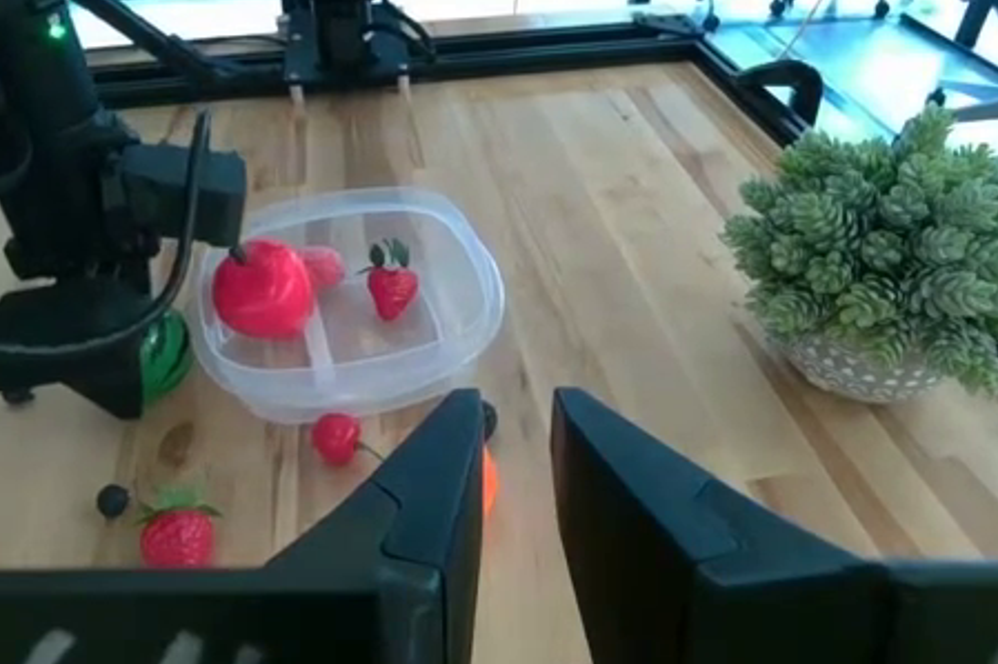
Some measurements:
In the real world, how wide is the red ball? [cm] Number only.

5.7

Estimate the true distance between the tupperware at (x=354, y=305) and the red ball at (x=261, y=292). [cm] Number only.

7.1

